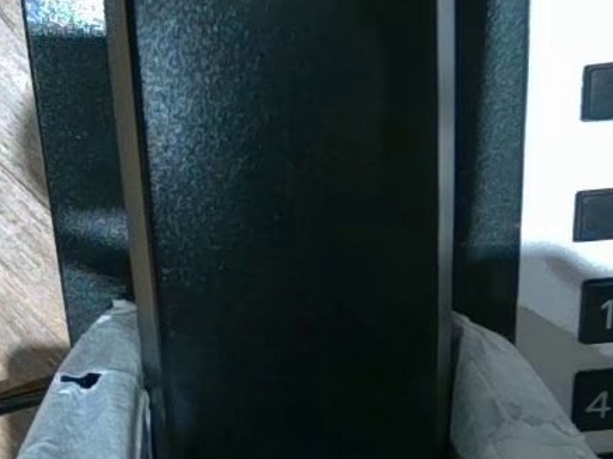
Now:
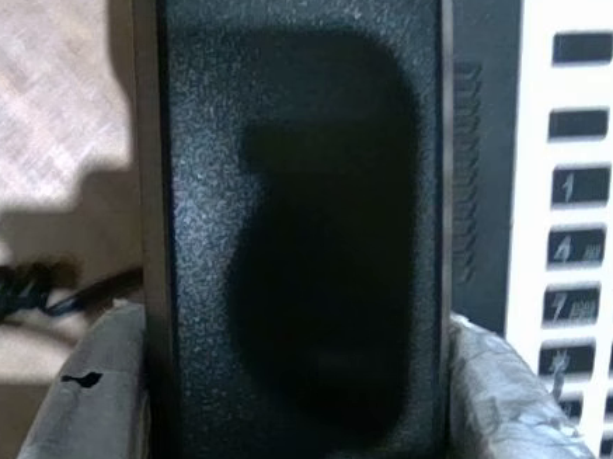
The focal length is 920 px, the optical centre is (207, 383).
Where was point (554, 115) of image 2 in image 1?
[585, 201]
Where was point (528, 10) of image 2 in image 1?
[533, 44]
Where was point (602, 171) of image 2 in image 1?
out of view
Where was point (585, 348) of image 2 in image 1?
out of view
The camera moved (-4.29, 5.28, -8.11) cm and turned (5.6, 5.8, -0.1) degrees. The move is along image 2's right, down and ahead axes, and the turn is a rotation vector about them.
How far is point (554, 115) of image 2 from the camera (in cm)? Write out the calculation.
In image 1: (585, 201)
Lens distortion: small
With the camera's turn undone = (585, 201) rotated by (-5.6, -5.8, 0.1) degrees = (476, 298)
Parallax in y = 298 - 115 = 183 px
Pixels from centre = 298 - 383 = -85 px
Depth = (focal length * move down - pixels from centre * move ahead) / parallax = (920 * 5.28 - (-85) * (-8.11)) / 183 = (4857.6 - 689.35) / 183 = 4168.25 / 183 = 22.8 cm
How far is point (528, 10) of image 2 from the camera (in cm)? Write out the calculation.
In image 1: (533, 44)
Lens distortion: small
With the camera's turn undone = (533, 44) rotated by (-5.6, -5.8, 0.1) degrees = (424, 152)
Parallax in y = 152 - 10 = 142 px
Pixels from centre = 152 - 383 = -231 px
Depth = (focal length * move down - pixels from centre * move ahead) / parallax = (920 * 5.28 - (-231) * (-8.11)) / 142 = (4857.6 - 1873.41) / 142 = 2984.19 / 142 = 21.0 cm
